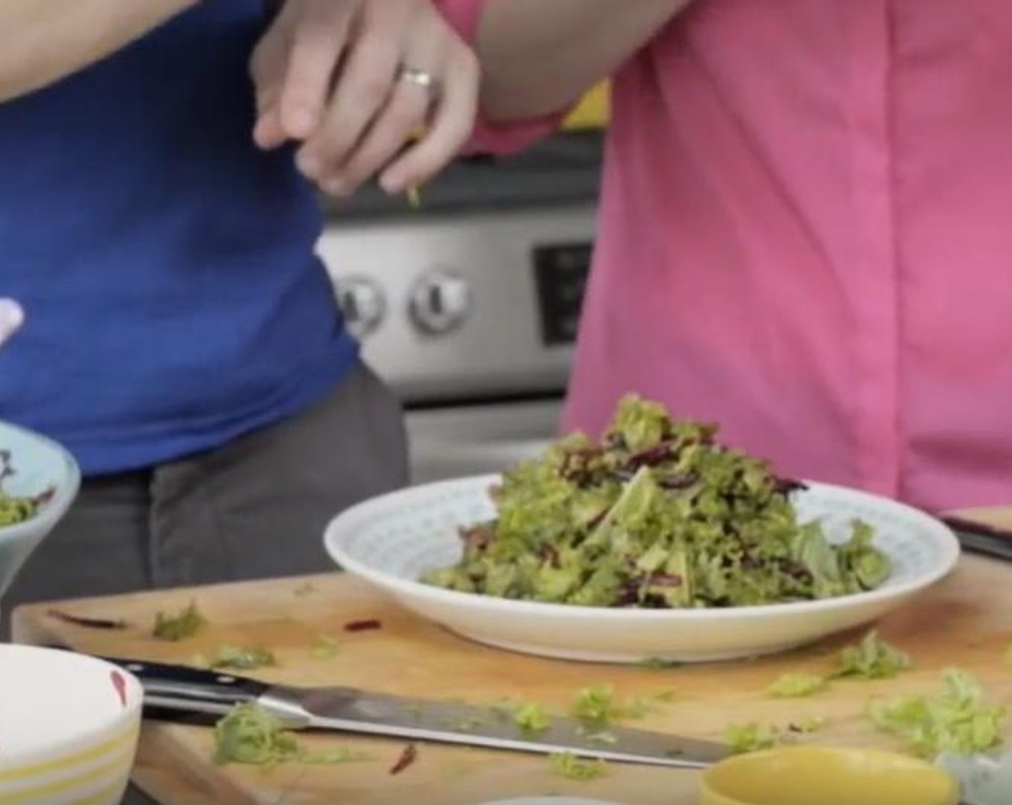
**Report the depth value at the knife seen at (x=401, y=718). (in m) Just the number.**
1.809

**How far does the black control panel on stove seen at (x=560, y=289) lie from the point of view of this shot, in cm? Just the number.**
339.0

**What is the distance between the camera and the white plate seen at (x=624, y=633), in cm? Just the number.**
189.8

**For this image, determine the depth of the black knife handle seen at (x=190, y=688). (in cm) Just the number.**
182.5

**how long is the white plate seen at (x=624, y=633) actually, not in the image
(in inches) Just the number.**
11.5

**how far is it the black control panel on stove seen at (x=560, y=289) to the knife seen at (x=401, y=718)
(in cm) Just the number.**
160.1

